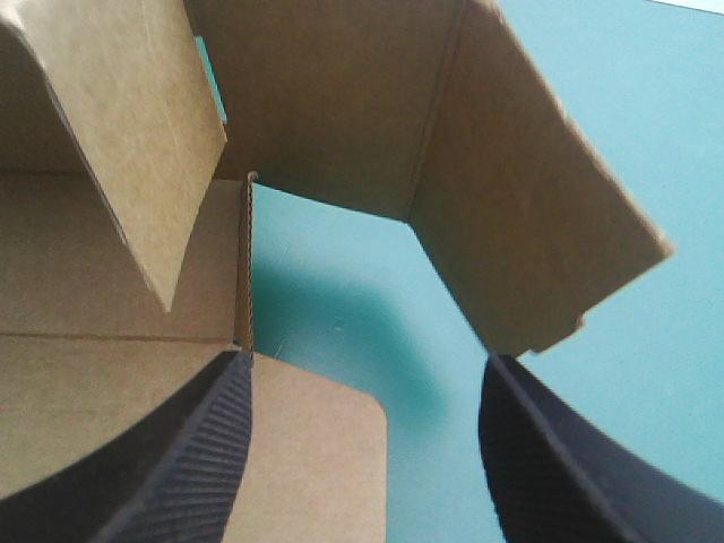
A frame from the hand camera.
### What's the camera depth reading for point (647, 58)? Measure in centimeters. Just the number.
50.3

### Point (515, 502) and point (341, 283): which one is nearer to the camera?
point (515, 502)

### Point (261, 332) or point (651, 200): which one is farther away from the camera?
point (651, 200)

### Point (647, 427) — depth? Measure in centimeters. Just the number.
35.6

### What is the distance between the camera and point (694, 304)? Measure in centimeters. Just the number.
39.6

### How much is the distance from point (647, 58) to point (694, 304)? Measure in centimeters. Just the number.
23.6

